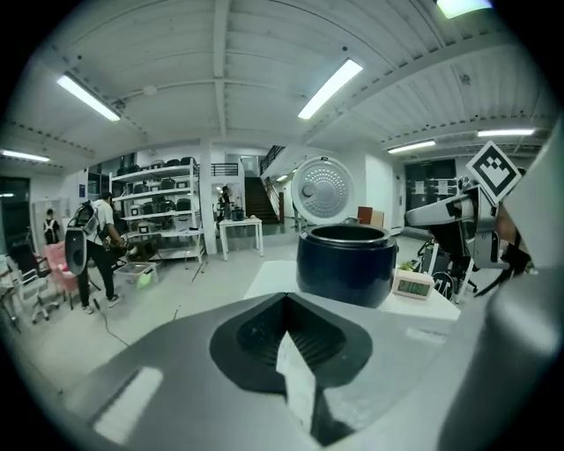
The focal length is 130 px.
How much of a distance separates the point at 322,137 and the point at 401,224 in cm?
396.9

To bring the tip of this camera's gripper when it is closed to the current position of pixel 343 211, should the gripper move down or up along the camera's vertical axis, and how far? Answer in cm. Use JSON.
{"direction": "up", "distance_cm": 11.5}

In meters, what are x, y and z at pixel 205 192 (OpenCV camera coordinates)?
(-1.680, -0.765, 2.617)

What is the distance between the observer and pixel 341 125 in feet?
7.771

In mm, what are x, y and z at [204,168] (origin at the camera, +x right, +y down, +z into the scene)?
(-1700, -1286, 2523)

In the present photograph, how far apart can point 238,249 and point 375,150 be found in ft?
14.762

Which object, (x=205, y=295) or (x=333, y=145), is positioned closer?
(x=205, y=295)

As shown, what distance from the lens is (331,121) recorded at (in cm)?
207.3

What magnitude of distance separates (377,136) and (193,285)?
492.2 cm

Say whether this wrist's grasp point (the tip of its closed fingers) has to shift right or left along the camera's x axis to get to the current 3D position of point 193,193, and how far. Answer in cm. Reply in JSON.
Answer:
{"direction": "left", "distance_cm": 164.5}

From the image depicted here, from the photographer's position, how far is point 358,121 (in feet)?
7.039

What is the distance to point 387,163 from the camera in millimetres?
3097

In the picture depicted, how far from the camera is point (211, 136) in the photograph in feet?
7.917

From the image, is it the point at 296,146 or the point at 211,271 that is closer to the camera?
the point at 211,271

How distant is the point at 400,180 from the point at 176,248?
665.6 cm

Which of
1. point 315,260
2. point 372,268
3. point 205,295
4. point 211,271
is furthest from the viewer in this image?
point 211,271

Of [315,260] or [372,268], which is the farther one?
[315,260]

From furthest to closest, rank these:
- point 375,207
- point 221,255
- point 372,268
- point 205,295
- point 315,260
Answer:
point 375,207 → point 221,255 → point 205,295 → point 315,260 → point 372,268

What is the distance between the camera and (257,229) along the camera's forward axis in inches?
112.94

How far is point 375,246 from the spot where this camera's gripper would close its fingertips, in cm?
22.1

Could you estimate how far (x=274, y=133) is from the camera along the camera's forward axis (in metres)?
2.886

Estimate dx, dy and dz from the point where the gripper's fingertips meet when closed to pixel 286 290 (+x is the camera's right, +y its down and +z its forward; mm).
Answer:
(6, 170, 336)

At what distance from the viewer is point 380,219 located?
2992mm

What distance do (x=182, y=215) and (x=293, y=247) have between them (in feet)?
8.182

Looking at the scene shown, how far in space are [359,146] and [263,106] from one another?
2563 mm

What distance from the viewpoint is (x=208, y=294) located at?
142.5cm

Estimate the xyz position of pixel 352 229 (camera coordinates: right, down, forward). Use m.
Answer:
(0.243, 0.007, 0.437)
